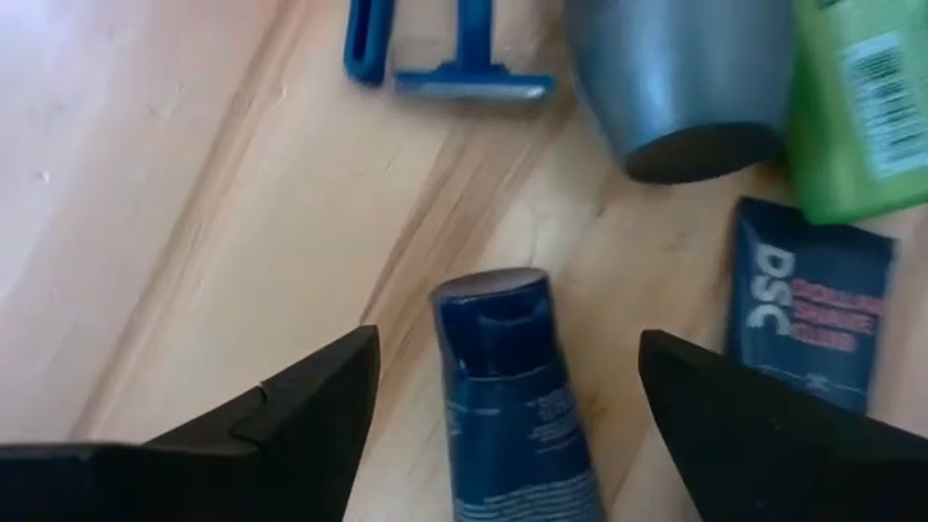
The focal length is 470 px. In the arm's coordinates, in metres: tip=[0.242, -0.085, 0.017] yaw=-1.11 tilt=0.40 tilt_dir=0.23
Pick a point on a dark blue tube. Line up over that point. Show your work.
Dark blue tube: at (511, 399)
Going straight down, the gripper lands at: (511, 347)
Error right in the image: about -0.001 m
Error up in the image: about -0.011 m
Image right, in the arm's axes = (cos(yaw), sin(yaw)) = (cos(-1.11), sin(-1.11)) = (0.445, -0.896)
Image up, in the arm's axes = (-sin(yaw), cos(yaw)) = (0.896, 0.445)
Move = error right * image right + error up * image up = -0.001 * (0.445, -0.896) + (-0.011) * (0.896, 0.445) = (-0.010, -0.004) m
New position = tip + move = (0.242, -0.085) + (-0.010, -0.004) = (0.232, -0.089) m
Distance to move = sqrt((-0.010)^2 + (-0.004)^2) = 0.011 m
Already lined up (within 0.02 m)? 0.011 < 0.02, so yes
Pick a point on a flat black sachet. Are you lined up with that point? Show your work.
Flat black sachet: at (805, 313)
Going straight down, the gripper lands at: (511, 347)
Error right in the image: about 0.080 m
Error up in the image: about 0.007 m
Image right, in the arm's axes = (cos(yaw), sin(yaw)) = (cos(-1.11), sin(-1.11)) = (0.445, -0.896)
Image up, in the arm's axes = (-sin(yaw), cos(yaw)) = (0.896, 0.445)
Move = error right * image right + error up * image up = 0.080 * (0.445, -0.896) + 0.007 * (0.896, 0.445) = (0.042, -0.069) m
New position = tip + move = (0.242, -0.085) + (0.042, -0.069) = (0.284, -0.154) m
Distance to move = sqrt(0.042^2 + (-0.069)^2) = 0.081 m
Lined up (within 0.02 m)? 0.081 >= 0.02, so no
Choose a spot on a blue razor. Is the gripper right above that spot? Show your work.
Blue razor: at (471, 65)
Going straight down, the gripper lands at: (511, 347)
Error right in the image: about -0.009 m
Error up in the image: about 0.068 m
Image right, in the arm's axes = (cos(yaw), sin(yaw)) = (cos(-1.11), sin(-1.11)) = (0.445, -0.896)
Image up, in the arm's axes = (-sin(yaw), cos(yaw)) = (0.896, 0.445)
Move = error right * image right + error up * image up = -0.009 * (0.445, -0.896) + 0.068 * (0.896, 0.445) = (0.057, 0.038) m
New position = tip + move = (0.242, -0.085) + (0.057, 0.038) = (0.299, -0.047) m
Distance to move = sqrt(0.057^2 + 0.038^2) = 0.069 m
Lined up (within 0.02 m)? 0.069 >= 0.02, so no
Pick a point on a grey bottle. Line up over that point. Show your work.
Grey bottle: at (674, 80)
Going straight down, the gripper lands at: (511, 347)
Error right in the image: about 0.030 m
Error up in the image: about 0.056 m
Image right, in the arm's axes = (cos(yaw), sin(yaw)) = (cos(-1.11), sin(-1.11)) = (0.445, -0.896)
Image up, in the arm's axes = (-sin(yaw), cos(yaw)) = (0.896, 0.445)
Move = error right * image right + error up * image up = 0.030 * (0.445, -0.896) + 0.056 * (0.896, 0.445) = (0.064, -0.002) m
New position = tip + move = (0.242, -0.085) + (0.064, -0.002) = (0.306, -0.087) m
Distance to move = sqrt(0.064^2 + (-0.002)^2) = 0.064 m
Already lined up (within 0.02 m)? 0.064 >= 0.02, so no
